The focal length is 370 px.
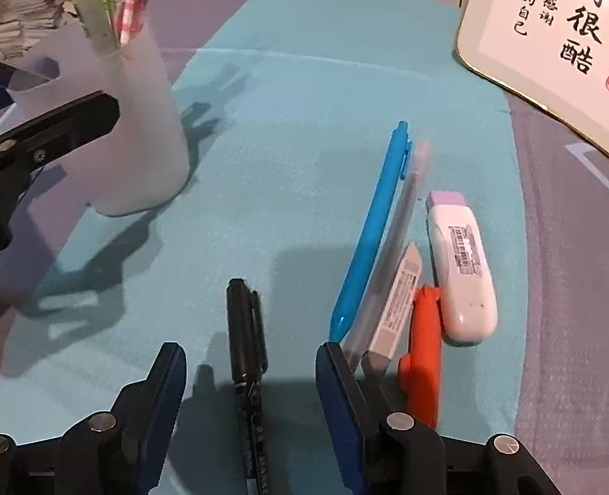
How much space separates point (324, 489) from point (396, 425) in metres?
0.07

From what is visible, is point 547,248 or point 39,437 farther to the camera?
point 547,248

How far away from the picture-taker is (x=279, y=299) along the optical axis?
6.51 inches

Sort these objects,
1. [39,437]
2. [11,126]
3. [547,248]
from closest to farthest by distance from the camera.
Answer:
1. [39,437]
2. [547,248]
3. [11,126]

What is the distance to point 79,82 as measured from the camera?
0.11 m

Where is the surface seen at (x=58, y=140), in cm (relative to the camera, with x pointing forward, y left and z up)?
(10.4, 8.5, 3.9)

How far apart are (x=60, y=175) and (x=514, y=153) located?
306 mm

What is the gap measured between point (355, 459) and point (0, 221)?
0.371 ft

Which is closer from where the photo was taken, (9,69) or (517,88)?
(9,69)

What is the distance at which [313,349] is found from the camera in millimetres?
154

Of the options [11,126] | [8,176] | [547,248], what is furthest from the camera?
[11,126]

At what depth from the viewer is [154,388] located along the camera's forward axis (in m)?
0.08

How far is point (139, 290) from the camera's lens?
0.545 ft

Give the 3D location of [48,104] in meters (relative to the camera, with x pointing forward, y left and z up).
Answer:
(0.113, 0.100, 0.059)

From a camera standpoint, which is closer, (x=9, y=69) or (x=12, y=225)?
(x=9, y=69)

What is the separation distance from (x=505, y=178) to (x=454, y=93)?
81 millimetres

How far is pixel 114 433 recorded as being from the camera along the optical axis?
0.208 ft

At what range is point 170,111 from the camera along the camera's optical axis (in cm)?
16.9

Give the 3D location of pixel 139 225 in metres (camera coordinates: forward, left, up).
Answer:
(0.186, 0.089, 0.013)

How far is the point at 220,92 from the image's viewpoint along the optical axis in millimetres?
240

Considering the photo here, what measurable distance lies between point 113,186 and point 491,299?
0.19 m

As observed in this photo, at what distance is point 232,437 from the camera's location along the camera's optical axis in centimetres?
13.4

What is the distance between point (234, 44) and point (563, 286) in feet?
0.98
